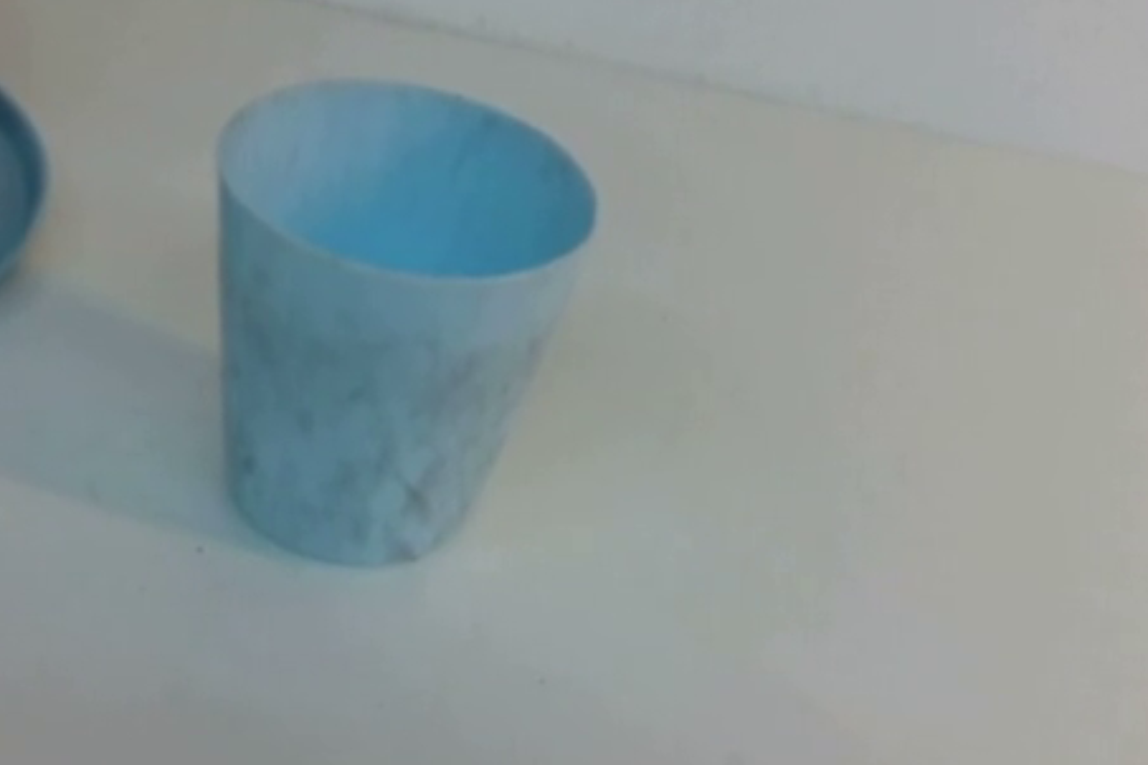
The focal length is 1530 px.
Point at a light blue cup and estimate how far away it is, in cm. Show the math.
Pixel: (404, 226)
Edge pixels: (408, 87), (408, 558)
Apparent size = 558 - 87 = 471 px
Real size ≈ 10.8 cm
Distance = focal length × real size / apparent size = 1530 × 10.8 / 471 = 35.1 cm
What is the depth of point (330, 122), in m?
0.346
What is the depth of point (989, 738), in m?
0.354
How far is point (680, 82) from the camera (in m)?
0.594
